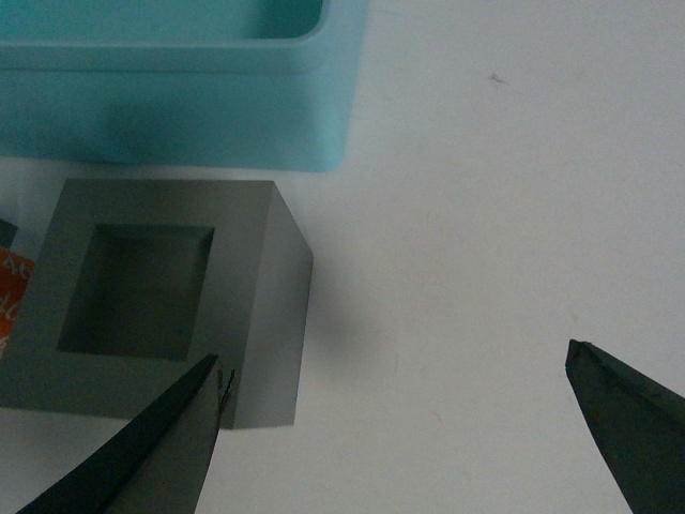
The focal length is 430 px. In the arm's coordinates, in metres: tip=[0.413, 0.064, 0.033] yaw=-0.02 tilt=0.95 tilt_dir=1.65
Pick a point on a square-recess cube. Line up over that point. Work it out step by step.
Square-recess cube: pixel (162, 301)
Spot straight below the gripper: (387, 406)
Offset right in the picture ≈ -0.086 m
Offset up in the picture ≈ 0.031 m
Picture right, in the arm's axes = (cos(yaw), sin(yaw)) = (cos(-0.02), sin(-0.02)) = (1.000, -0.020)
Picture up, in the arm's axes = (-sin(yaw), cos(yaw)) = (0.020, 1.000)
Move = offset right × picture right + offset up × picture up = -0.086 × (1.000, -0.020) + 0.031 × (0.020, 1.000) = (-0.085, 0.033) m
Target = tip + move = (0.413, 0.064) + (-0.085, 0.033) = (0.328, 0.097) m
Distance to move = √((-0.085)² + 0.033²) = 0.091 m
Lined up to begin with (within 0.02 m)? 0.091 ≥ 0.02, so no
